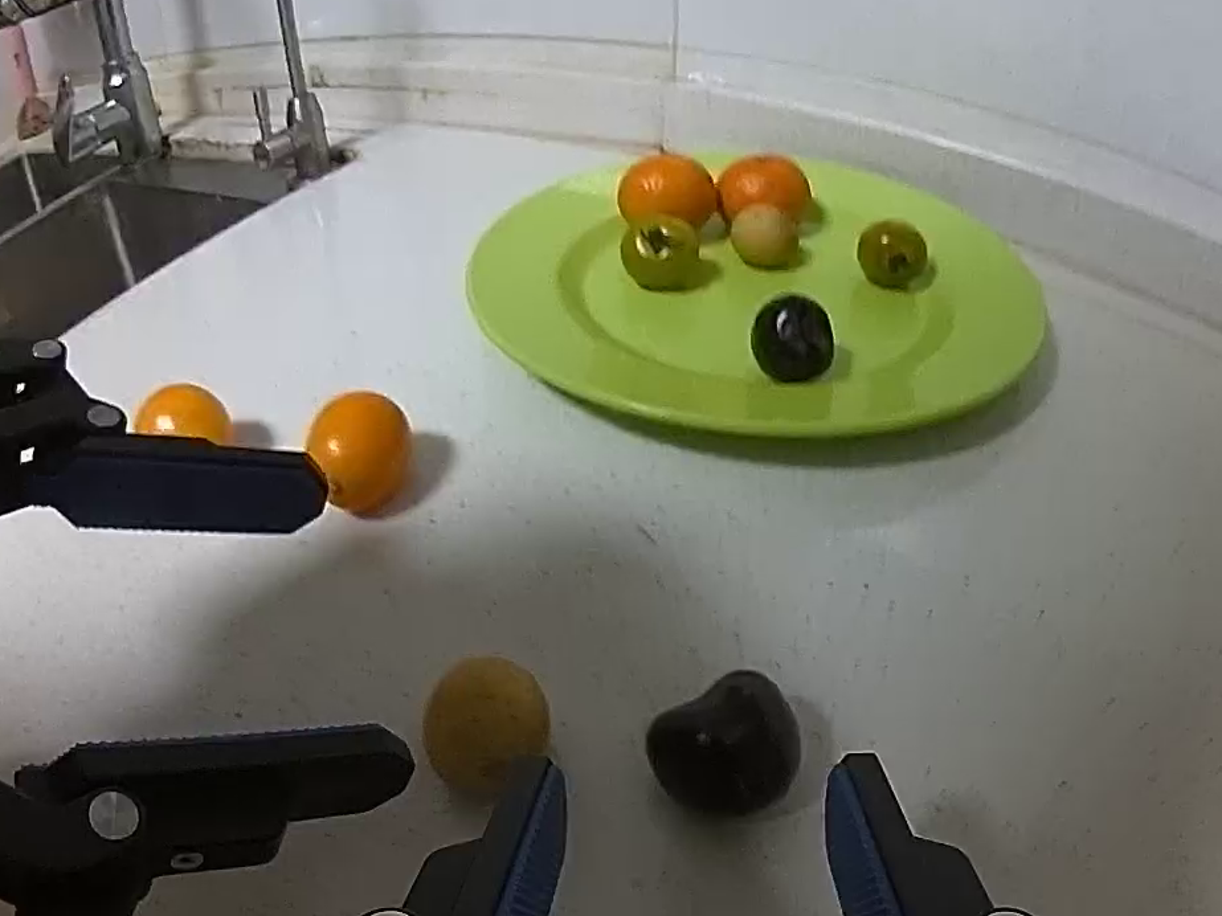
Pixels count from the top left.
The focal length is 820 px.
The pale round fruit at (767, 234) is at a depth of 30.2 cm.
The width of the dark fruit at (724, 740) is 3.0 cm.
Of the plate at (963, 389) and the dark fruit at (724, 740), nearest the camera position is the dark fruit.
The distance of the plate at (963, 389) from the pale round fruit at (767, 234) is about 11.1 cm.
